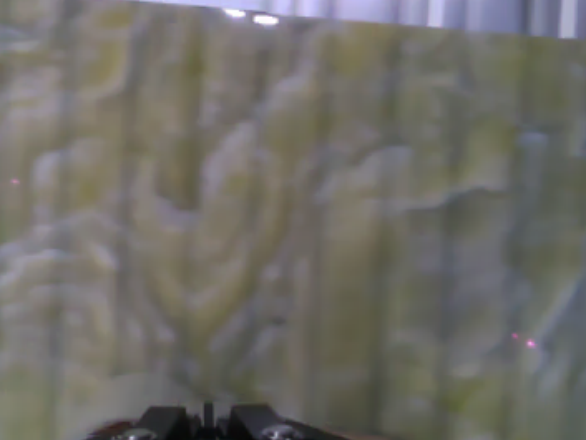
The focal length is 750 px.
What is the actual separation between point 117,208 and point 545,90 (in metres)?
0.27

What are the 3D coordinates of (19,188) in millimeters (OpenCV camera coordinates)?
(-170, -20, 452)

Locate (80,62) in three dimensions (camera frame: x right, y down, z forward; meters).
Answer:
(-0.131, -0.097, 0.452)

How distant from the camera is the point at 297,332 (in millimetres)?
470

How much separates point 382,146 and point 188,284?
14.7 centimetres

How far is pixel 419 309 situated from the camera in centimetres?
47.4

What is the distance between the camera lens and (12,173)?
1.482 feet

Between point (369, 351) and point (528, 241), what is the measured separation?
11.9 cm

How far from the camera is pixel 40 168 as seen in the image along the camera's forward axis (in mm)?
453

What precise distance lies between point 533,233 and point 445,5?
15.0 cm

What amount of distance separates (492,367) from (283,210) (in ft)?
0.53

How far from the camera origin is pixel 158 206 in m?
0.46

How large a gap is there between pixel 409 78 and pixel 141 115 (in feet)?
0.54

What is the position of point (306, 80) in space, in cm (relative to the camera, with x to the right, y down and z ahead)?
(0.8, -8.6, 46.3)

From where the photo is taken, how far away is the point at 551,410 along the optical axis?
483 mm

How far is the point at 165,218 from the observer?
46.0cm

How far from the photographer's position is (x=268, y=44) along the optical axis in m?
0.46

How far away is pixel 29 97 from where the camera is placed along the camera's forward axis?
1.477 ft
